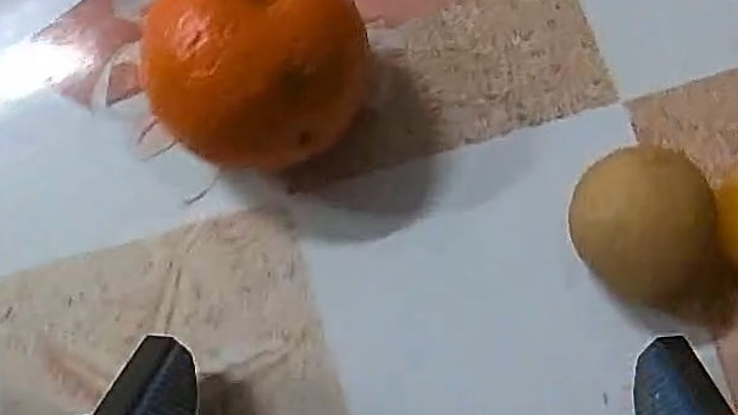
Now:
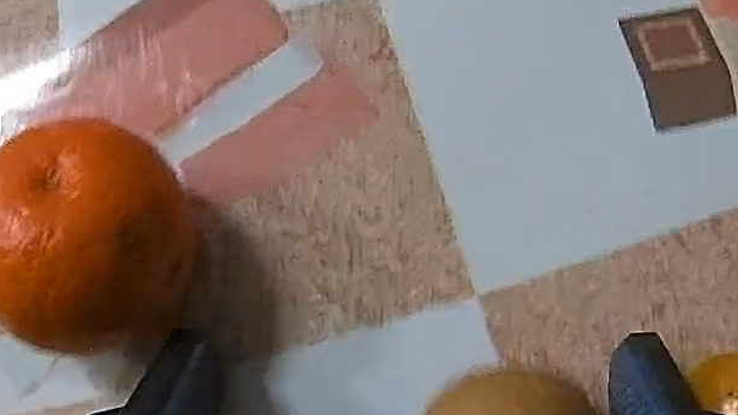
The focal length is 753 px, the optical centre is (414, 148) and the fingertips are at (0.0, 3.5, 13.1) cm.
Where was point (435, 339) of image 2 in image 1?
[588, 137]
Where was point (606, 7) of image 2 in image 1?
out of view
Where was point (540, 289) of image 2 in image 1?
[673, 98]
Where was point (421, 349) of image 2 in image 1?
[575, 146]
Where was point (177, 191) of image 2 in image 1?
[353, 7]
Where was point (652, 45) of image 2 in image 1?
out of view
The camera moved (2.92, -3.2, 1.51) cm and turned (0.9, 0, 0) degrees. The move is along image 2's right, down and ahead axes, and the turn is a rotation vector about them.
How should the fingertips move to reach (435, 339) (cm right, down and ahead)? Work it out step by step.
Match in image 1: (588, 137)
Lens distortion: small
Without the rotation = (588, 137) rotated by (-0.9, 0, 0) degrees = (588, 149)
Parallax in y = 149 - 339 = -190 px
Pixels from centre = 149 - 148 = 1 px
Depth = (focal length · move down - pixels from centre · move ahead) / parallax = (753 · (-3.2) - 1 · 1.51) / (-190) = (-2409.6 - 1.51) / (-190) = -2411.11 / (-190) = 12.7 cm
Right of the camera = (x - centre x) · depth / focal length = (435 - 414) · 12.7 / 753 = 0.4 cm
Down from the camera = (y - centre y) · depth / focal length = (339 - 148) · 12.7 / 753 = 3.2 cm
From the fingertips = (right, down, depth) - fingertips = (0.4, 3.2, 12.7) - (0.0, 3.5, 13.1) = (0.4, -0.3, -0.4) cm
If I closed now, would that point be between the fingertips? yes
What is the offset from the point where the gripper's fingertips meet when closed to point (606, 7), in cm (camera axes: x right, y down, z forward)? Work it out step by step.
Match in image 1: out of view, so can't triangulate
Depth by eye ≈ 14.7 cm
Right of the camera ≈ 3.9 cm
Down from the camera ≈ -2.8 cm
From the fingertips = (right, down, depth) - fingertips = (3.9, -2.8, 14.7) - (0.0, 3.5, 13.1) = (3.9, -6.3, 1.6) cm
If I closed now, would that point be between the fingertips? no
